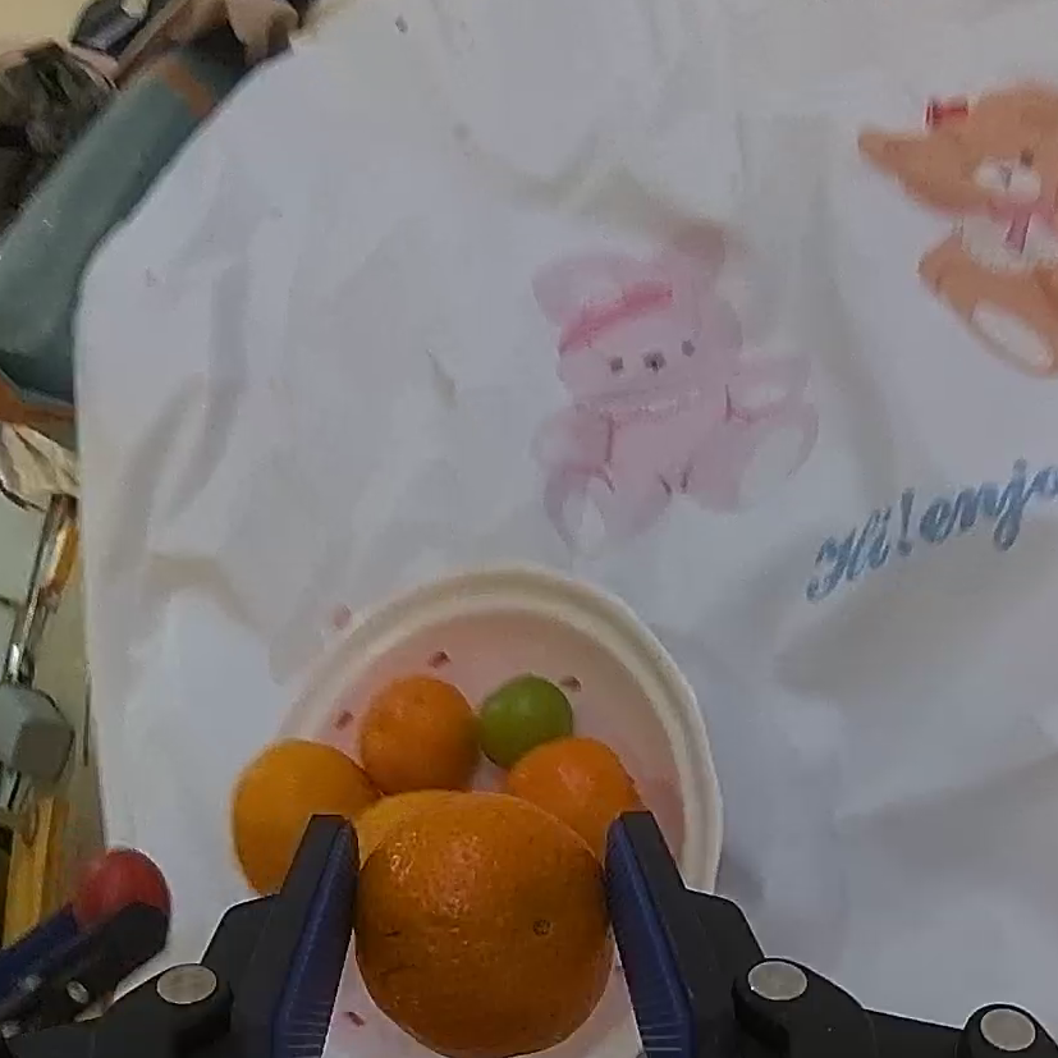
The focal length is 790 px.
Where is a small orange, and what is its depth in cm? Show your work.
Pixel: (417, 740)
Opposite edges: (360, 737), (476, 731)
Apparent span = √((476 − 360)² + (737 − 731)²) = 116 px
Actual span ≈ 4.1 cm
Distance from the camera = focal length × actual span ÷ apparent span = 790 × 4.1 ÷ 116 = 27.9 cm
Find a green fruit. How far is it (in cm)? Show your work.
Pixel: (523, 715)
Opposite edges: (480, 740), (564, 694)
Apparent span = √((564 − 480)² + (740 − 694)²) = 96 px
Actual span ≈ 3.1 cm
Distance from the camera = focal length × actual span ÷ apparent span = 790 × 3.1 ÷ 96 = 25.5 cm
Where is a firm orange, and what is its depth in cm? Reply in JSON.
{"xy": [481, 901], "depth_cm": 10.8}
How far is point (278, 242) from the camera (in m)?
0.493
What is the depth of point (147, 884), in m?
0.216
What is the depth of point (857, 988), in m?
0.169
